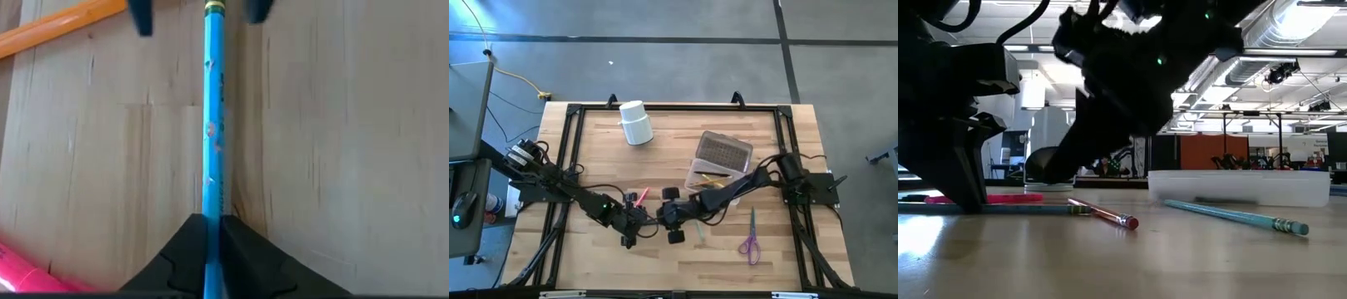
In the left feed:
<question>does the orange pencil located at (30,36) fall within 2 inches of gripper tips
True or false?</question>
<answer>False.</answer>
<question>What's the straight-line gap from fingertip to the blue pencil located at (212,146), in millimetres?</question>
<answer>33 millimetres away.</answer>
